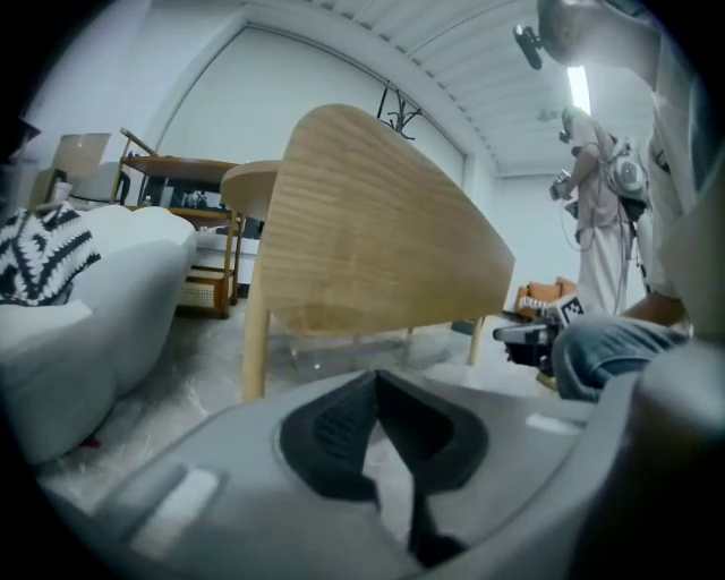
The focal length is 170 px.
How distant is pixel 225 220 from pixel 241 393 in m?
0.66

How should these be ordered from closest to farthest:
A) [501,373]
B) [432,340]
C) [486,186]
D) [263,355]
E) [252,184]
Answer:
[252,184] → [263,355] → [501,373] → [432,340] → [486,186]

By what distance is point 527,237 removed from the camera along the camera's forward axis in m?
2.35

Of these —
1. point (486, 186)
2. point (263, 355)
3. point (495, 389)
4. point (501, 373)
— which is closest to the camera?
point (263, 355)

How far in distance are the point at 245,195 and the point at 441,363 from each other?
82.5 centimetres

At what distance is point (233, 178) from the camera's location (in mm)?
154

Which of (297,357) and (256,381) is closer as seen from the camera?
(256,381)

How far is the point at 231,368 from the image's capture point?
0.36 metres

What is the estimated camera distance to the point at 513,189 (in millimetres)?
2474

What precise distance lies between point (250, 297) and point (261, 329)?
0.142 feet

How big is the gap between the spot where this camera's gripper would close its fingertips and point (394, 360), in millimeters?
584

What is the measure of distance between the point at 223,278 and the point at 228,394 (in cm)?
54.1

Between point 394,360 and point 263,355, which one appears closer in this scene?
point 263,355

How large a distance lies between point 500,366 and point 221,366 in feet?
3.63

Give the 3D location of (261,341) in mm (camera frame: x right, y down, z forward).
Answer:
(-145, 76, 195)

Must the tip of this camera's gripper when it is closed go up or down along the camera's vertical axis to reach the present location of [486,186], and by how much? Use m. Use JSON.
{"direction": "up", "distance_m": 1.829}

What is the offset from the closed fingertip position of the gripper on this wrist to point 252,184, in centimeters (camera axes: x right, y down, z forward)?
(-15.9, -18.0, 6.2)

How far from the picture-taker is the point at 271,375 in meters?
0.40

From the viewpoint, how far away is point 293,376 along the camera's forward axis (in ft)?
1.38

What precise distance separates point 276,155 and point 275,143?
10.9cm

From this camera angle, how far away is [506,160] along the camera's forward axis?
229.0cm

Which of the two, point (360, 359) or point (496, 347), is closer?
point (360, 359)

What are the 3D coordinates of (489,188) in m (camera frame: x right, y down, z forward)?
(2.227, -1.803, 2.595)

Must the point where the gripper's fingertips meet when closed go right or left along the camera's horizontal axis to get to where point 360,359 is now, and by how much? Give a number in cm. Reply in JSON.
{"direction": "left", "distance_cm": 4.8}

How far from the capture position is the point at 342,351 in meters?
0.62

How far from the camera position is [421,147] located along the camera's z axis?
175.8 cm

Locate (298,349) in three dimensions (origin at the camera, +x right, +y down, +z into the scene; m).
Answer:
(-0.264, 0.237, 0.565)
